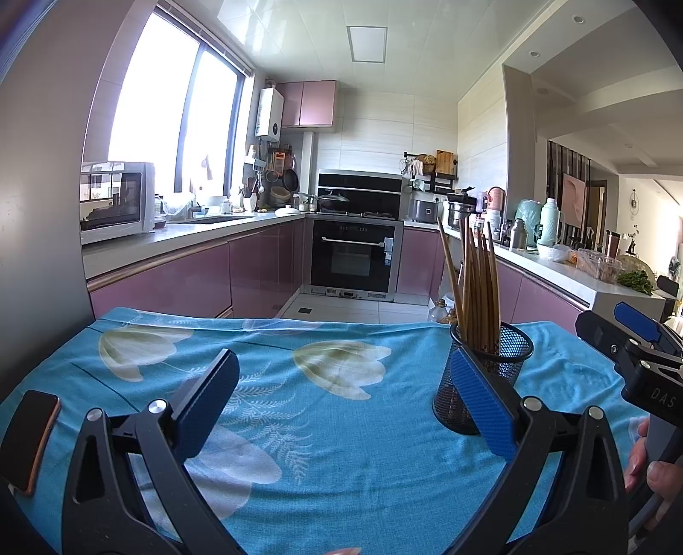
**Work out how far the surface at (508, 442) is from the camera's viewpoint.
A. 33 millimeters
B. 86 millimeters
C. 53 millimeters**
C

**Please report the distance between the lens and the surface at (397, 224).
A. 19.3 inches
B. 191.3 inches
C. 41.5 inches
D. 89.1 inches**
D

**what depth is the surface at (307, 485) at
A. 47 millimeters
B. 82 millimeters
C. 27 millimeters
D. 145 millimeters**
D

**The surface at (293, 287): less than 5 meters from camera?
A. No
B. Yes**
B

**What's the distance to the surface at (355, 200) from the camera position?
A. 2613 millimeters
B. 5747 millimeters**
A

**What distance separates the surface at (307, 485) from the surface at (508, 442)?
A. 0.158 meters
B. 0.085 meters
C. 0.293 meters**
A

